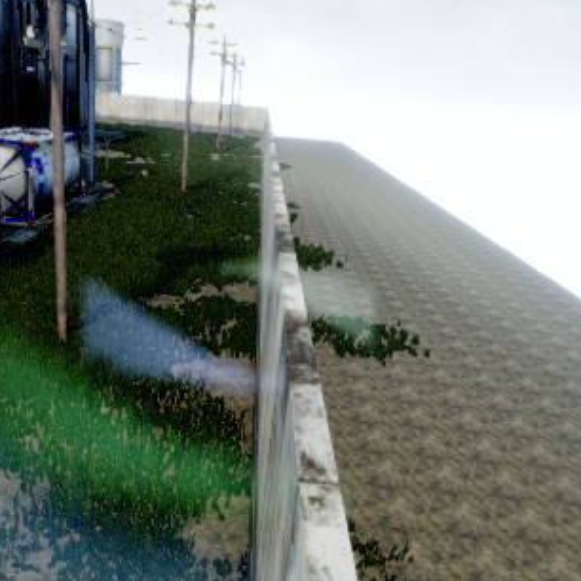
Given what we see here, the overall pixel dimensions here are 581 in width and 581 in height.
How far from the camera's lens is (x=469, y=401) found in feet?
42.4

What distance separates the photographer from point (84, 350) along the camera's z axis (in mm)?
12675

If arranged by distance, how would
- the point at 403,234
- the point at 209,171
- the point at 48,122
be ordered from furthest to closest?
the point at 48,122
the point at 209,171
the point at 403,234

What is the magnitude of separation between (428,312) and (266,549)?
14.2m

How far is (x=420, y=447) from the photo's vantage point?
10.9 metres

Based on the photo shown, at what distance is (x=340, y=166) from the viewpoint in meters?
56.2

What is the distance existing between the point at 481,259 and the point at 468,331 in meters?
9.52

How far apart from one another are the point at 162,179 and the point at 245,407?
26.6m

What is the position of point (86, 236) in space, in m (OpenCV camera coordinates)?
(-7.34, -1.91, 21.41)

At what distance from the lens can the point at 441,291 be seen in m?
20.6

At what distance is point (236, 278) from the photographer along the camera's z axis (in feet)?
62.1

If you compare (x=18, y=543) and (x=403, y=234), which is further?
(x=403, y=234)

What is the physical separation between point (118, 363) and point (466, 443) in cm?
700

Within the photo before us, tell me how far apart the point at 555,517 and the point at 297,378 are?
280 inches

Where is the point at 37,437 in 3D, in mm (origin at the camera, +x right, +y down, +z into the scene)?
(-4208, 2448, 9706)

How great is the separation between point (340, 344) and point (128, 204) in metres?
16.9

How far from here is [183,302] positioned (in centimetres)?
1675

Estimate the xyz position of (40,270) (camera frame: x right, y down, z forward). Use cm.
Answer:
(-697, -54, 1653)

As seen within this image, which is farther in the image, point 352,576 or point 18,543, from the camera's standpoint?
point 18,543

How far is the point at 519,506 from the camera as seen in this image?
9.60m

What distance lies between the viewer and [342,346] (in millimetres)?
14771

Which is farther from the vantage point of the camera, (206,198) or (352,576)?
(206,198)

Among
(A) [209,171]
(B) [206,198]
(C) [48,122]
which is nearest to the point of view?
(B) [206,198]
